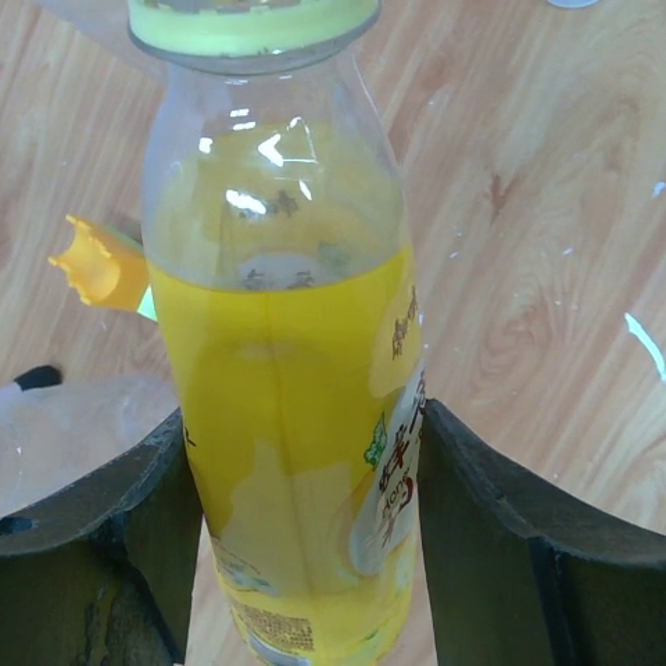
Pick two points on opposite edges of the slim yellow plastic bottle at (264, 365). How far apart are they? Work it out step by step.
True span ≈ 4.6 cm
Edges: (173, 377), (421, 346)
Span in pixels = √((421 − 173)² + (377 − 346)²) = 250 px
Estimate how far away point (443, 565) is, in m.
0.115
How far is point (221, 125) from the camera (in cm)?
8.3
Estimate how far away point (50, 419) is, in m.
0.292
